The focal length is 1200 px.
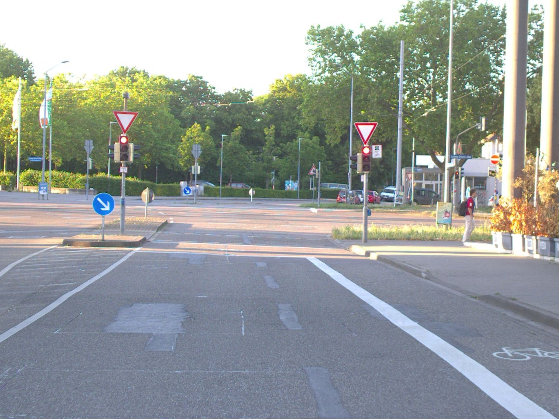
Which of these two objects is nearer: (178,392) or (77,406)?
(77,406)

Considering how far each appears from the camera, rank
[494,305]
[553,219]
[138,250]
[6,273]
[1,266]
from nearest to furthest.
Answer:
[494,305] → [6,273] → [1,266] → [553,219] → [138,250]

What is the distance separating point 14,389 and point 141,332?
377cm

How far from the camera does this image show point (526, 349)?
38.1 feet

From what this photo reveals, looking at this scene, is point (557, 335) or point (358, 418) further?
point (557, 335)

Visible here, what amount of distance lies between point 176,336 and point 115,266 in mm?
11382

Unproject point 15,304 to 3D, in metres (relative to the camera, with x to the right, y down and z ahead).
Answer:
(-3.45, 1.24, 15.58)

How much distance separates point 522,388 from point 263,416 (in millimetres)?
2312

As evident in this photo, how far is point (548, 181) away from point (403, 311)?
19951mm

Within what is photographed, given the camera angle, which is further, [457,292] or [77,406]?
[457,292]

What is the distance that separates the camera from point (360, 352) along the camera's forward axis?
11.3 metres

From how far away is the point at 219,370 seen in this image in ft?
33.0

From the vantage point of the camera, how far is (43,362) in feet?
34.0

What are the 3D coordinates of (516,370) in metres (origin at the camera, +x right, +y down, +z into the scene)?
(2.02, 1.37, 10.24)

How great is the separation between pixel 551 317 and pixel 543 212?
49.4 feet

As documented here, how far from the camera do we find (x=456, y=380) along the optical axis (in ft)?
32.0

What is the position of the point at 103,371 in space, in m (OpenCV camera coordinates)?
(-1.46, 1.34, 9.92)

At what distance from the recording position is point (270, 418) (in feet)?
26.3

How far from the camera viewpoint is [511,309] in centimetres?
1592

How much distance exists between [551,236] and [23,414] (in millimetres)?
22132

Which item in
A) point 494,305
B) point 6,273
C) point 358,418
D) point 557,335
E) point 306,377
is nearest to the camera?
point 358,418

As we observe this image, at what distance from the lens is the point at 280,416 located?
26.6ft

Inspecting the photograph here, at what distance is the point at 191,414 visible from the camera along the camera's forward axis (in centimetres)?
814
